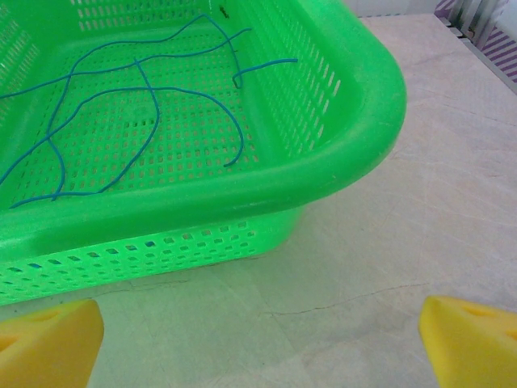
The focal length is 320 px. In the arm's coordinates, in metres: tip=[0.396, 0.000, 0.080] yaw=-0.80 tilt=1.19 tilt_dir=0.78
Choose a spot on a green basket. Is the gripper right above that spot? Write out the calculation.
Green basket: pixel (320, 117)
Where the gripper would land: (263, 371)
Offset right in the image ≈ 0.031 m
Offset up in the image ≈ 0.099 m
Image right, in the arm's axes = (cos(yaw), sin(yaw)) = (cos(-0.80), sin(-0.80)) = (0.697, -0.717)
Image up, in the arm's axes = (-sin(yaw), cos(yaw)) = (0.717, 0.697)
Move = offset right · image right + offset up · image up = 0.031 · (0.697, -0.717) + 0.099 · (0.717, 0.697) = (0.093, 0.047) m
New position = tip + move = (0.396, 0.000) + (0.093, 0.047) = (0.489, 0.047) m
Distance to move = √(0.093² + 0.047²) = 0.104 m
Lined up (within 0.02 m)? 0.104 ≥ 0.02, so no
